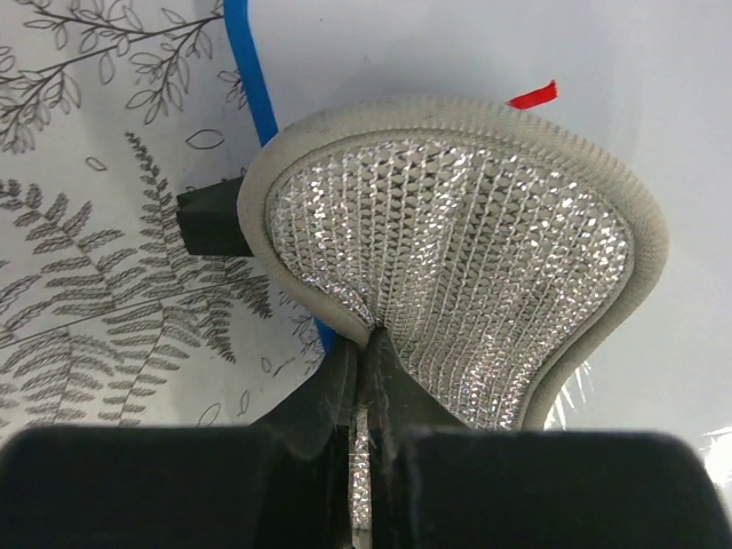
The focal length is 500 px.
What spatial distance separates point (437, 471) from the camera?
3.2 centimetres

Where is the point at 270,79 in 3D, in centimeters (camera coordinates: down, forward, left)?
(-4.7, 12.1, 2.3)

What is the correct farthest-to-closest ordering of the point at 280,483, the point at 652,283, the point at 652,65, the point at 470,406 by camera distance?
the point at 470,406, the point at 652,283, the point at 652,65, the point at 280,483

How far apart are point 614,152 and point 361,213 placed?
0.063 m

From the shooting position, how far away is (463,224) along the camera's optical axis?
0.122 metres

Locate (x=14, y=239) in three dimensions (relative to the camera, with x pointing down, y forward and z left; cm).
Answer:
(-0.9, 12.3, 8.8)

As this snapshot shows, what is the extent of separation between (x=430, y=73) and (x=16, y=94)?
0.097 metres

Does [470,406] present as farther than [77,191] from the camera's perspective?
Yes

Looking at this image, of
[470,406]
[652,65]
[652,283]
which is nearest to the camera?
[652,65]

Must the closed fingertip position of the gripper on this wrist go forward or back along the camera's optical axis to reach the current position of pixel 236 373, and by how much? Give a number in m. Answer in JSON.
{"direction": "forward", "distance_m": 0.020}

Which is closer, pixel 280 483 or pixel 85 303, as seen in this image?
pixel 280 483

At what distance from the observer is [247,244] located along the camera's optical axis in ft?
0.419

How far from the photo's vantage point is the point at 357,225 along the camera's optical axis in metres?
0.121

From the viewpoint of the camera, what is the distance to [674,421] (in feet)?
0.514

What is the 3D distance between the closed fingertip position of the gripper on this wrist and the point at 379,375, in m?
0.045

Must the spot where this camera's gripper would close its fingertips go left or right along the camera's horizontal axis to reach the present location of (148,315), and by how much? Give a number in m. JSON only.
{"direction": "left", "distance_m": 0.064}

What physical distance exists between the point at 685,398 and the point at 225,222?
0.483ft

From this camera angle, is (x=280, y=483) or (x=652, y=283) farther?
(x=652, y=283)

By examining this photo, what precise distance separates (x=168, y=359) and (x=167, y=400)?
0.048ft

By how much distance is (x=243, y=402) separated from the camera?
0.570ft

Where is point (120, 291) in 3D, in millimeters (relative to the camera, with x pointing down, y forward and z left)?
(5, 141, 70)

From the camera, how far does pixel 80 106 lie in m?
0.123

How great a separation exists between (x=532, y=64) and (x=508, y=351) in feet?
0.256

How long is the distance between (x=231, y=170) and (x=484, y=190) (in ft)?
0.249

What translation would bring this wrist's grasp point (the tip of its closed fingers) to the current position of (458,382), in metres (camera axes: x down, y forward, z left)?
(0.013, 0.002, -0.029)

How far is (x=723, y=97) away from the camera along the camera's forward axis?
0.368 ft

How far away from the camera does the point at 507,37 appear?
11.1cm
